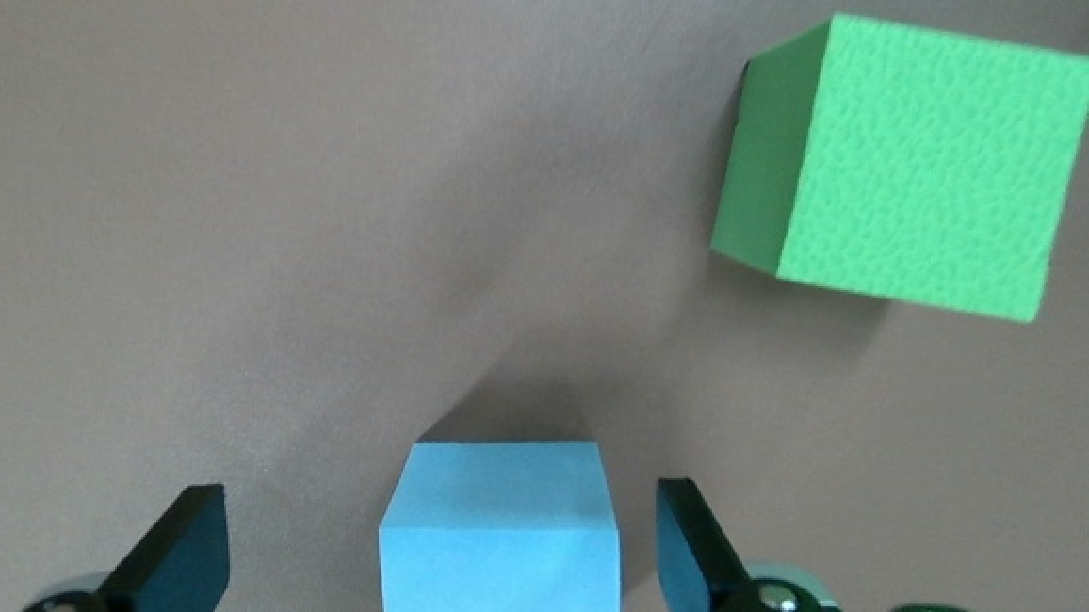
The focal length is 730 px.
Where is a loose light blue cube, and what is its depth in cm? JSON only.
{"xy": [494, 558], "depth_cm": 17.5}
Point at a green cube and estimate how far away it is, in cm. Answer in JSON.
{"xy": [901, 162], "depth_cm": 16.3}
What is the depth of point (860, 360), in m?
0.227
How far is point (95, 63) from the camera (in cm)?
23.1
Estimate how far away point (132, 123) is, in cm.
23.2
